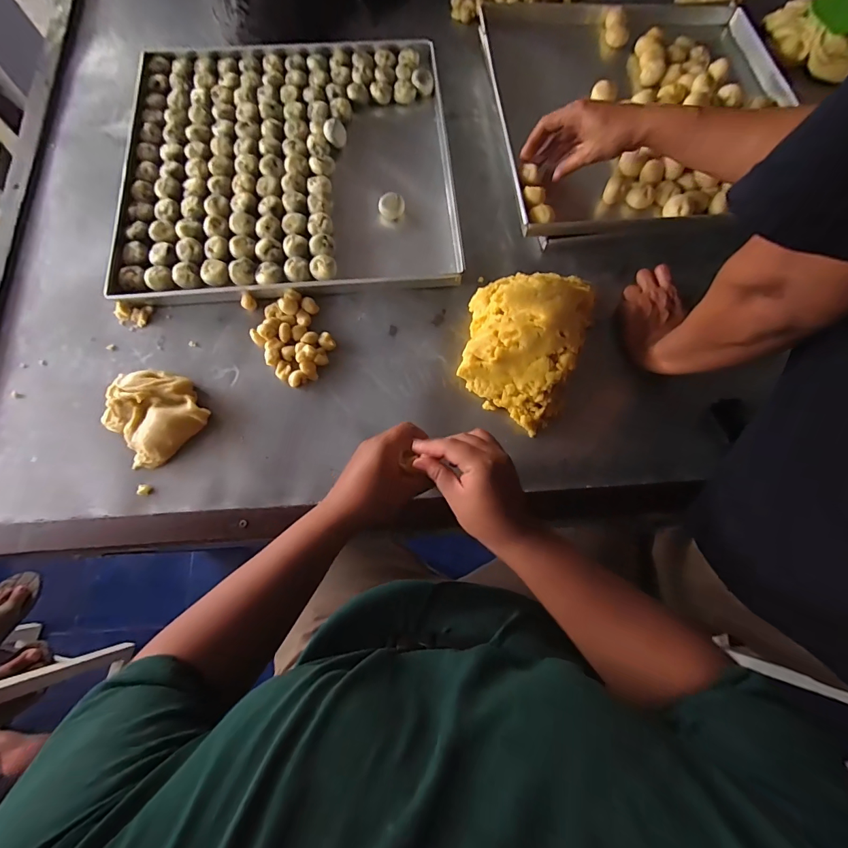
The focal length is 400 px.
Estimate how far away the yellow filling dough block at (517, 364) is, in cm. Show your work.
Edge pixels: (551, 273), (486, 409)
Actual size ≈ 20.3 cm
Apparent size = sqrt((551 - 486)^2 + (409 - 273)^2) = 151 px
Distance = focal length * actual size / apparent size = 400 * 20.3 / 151 = 53.8 cm
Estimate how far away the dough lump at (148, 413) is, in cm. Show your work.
Edge pixels: (118, 375), (174, 455)
Actual size ≈ 12.9 cm
Apparent size = sqrt((174 - 118)^2 + (455 - 375)^2) = 98 px
Distance = focal length * actual size / apparent size = 400 * 12.9 / 98 = 52.7 cm
